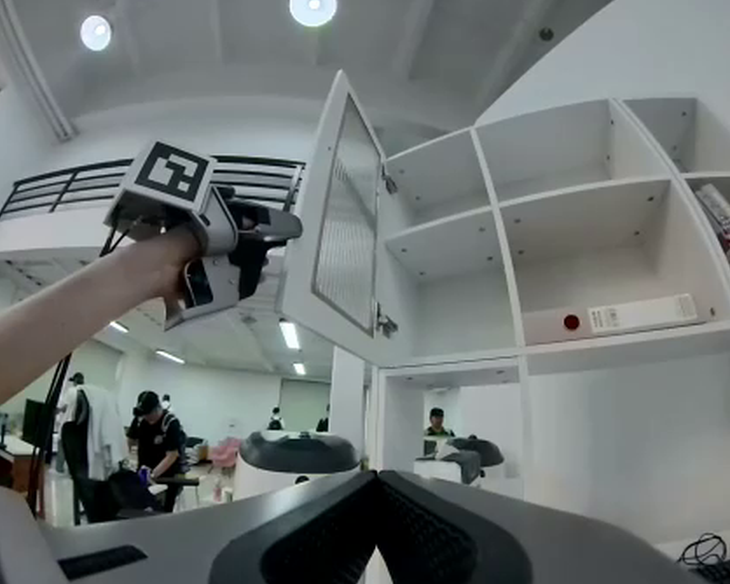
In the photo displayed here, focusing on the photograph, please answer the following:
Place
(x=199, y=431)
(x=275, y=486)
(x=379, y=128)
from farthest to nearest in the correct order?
1. (x=199, y=431)
2. (x=379, y=128)
3. (x=275, y=486)

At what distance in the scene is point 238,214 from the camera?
9.57 inches

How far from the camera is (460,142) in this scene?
710 millimetres

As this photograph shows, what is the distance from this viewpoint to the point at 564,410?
852mm

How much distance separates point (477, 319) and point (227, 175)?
9.358 feet

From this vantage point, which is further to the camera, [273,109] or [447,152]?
[273,109]

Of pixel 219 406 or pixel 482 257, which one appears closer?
pixel 482 257

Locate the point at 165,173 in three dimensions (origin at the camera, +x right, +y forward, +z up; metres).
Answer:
(-0.161, 0.187, 0.102)

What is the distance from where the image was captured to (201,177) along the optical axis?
0.208m

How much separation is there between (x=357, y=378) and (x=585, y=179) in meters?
1.618

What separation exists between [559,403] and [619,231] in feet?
2.502

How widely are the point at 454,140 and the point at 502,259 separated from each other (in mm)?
368

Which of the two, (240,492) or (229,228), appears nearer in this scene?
(229,228)

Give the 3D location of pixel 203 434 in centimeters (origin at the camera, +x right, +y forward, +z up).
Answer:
(-326.3, 431.4, -267.0)

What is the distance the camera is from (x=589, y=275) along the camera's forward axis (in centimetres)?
55.9

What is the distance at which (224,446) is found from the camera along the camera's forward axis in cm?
439.7

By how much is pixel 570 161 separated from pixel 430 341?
0.712 metres

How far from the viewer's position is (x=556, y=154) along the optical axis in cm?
66.6

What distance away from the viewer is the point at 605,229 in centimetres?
50.5

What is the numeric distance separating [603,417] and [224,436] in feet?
18.831

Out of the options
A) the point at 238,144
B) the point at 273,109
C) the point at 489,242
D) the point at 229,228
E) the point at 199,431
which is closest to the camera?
the point at 229,228

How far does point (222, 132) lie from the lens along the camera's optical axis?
2862 mm

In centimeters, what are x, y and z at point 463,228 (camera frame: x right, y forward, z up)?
(22.5, 59.4, 15.3)
